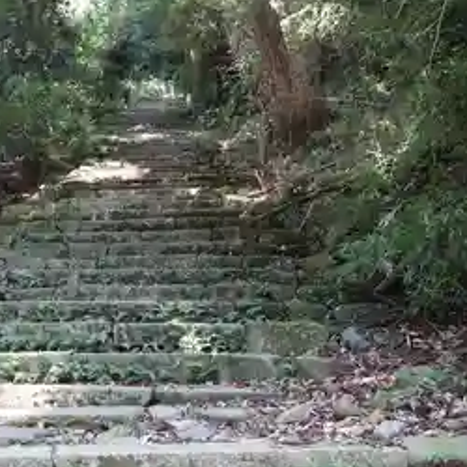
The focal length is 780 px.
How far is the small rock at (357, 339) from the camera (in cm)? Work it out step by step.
Edge pixels: (341, 341), (369, 341)
Real span ~ 17.1 cm
Span in pixels = 369 - 341 = 28 px
Depth = focal length * real span / span in pixels = 780 * 17.1 / 28 = 476.4 cm
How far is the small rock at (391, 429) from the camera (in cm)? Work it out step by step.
Edge pixels: (373, 429), (405, 429)
Real span ~ 12.7 cm
Span in pixels = 405 - 373 = 32 px
Depth = focal length * real span / span in pixels = 780 * 12.7 / 32 = 309.6 cm
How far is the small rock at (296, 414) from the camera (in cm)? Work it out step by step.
Edge pixels: (275, 419), (313, 409)
Real span ~ 17.5 cm
Span in pixels = sqrt((313 - 275)**2 + (419 - 409)**2) = 39 px
Depth = focal length * real span / span in pixels = 780 * 17.5 / 39 = 350.0 cm
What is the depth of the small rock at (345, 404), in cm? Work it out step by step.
Edge pixels: (333, 409), (361, 409)
Real span ~ 12.7 cm
Span in pixels = 361 - 333 = 28 px
Depth = focal length * real span / span in pixels = 780 * 12.7 / 28 = 353.8 cm
